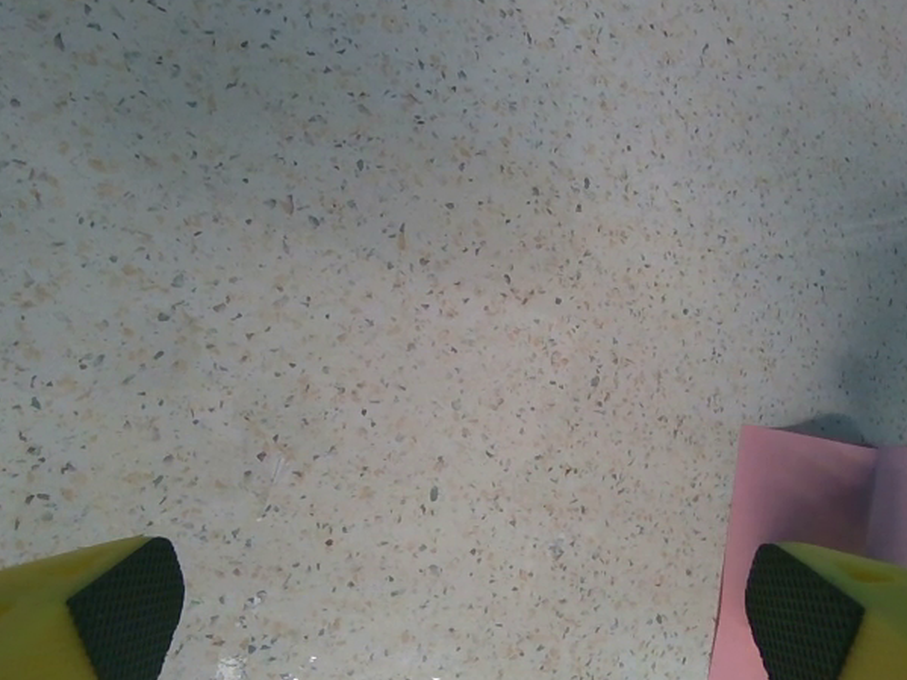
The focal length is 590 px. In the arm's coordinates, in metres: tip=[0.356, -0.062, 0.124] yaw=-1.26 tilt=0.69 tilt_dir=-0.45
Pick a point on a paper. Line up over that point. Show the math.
Paper: pixel (812, 489)
Spot straight below the gripper: (292, 457)
Gap right in the image ≈ 0.283 m
Gap up in the image ≈ -0.041 m
Image right, in the arm's axes = (cos(yaw), sin(yaw)) = (cos(-1.26), sin(-1.26)) = (0.306, -0.952)
Image up, in the arm's axes = (-sin(yaw), cos(yaw)) = (0.952, 0.306)
Move = gap right * image right + gap up * image up = 0.283 * (0.306, -0.952) + (-0.041) * (0.952, 0.306) = (0.048, -0.282) m
Target = tip + move = (0.356, -0.062) + (0.048, -0.282) = (0.404, -0.344) m
Distance to move = sqrt(0.048^2 + (-0.282)^2) = 0.286 m
Lined up already (within 0.02 m)? 0.286 >= 0.02, so no
